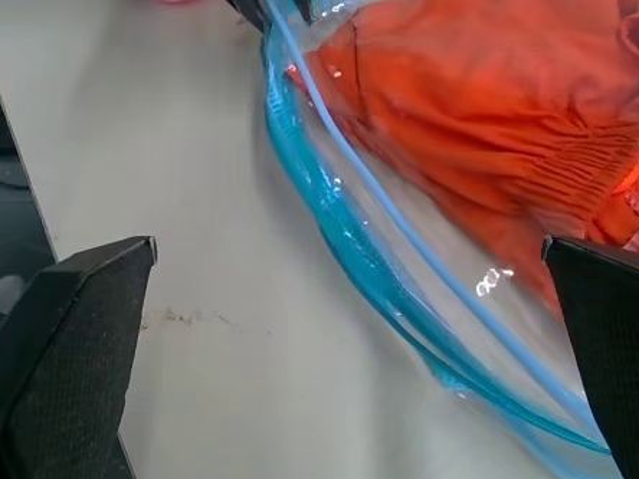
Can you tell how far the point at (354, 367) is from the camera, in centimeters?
21.6
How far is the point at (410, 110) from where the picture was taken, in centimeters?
23.2
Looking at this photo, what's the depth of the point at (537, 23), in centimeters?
24.6
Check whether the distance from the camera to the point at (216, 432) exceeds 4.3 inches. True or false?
true
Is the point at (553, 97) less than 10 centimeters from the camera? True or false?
false
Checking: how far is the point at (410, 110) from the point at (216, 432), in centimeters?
14.6
